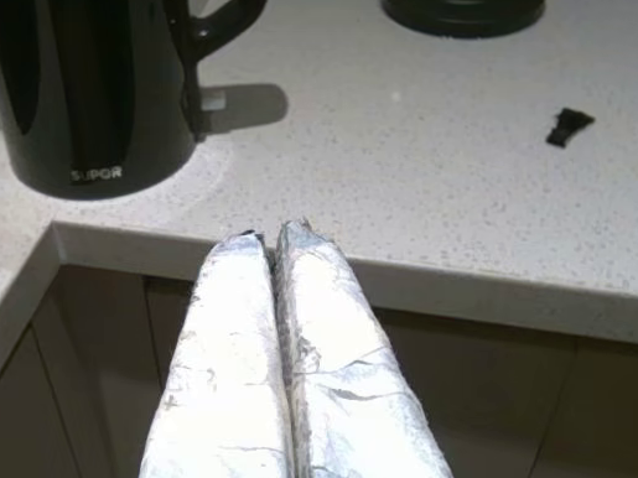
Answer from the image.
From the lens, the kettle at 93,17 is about 47.6 centimetres away.
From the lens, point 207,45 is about 55.5 centimetres away.
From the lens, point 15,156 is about 54.4 centimetres away.
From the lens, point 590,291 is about 50.2 centimetres away.
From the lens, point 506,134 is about 61.9 centimetres away.
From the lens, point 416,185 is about 57.1 centimetres away.
